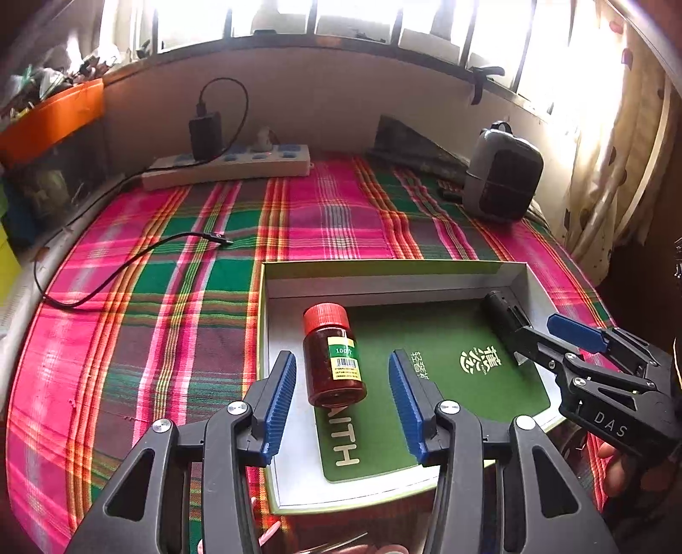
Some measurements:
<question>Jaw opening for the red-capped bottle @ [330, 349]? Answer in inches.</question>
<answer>roughly 1.1 inches</answer>
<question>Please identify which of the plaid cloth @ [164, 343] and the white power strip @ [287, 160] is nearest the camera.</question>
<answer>the plaid cloth</answer>
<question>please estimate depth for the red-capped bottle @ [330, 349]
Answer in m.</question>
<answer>roughly 0.134 meters</answer>
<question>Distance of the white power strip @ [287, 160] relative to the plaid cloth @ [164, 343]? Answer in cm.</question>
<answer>roughly 27.7 centimeters</answer>
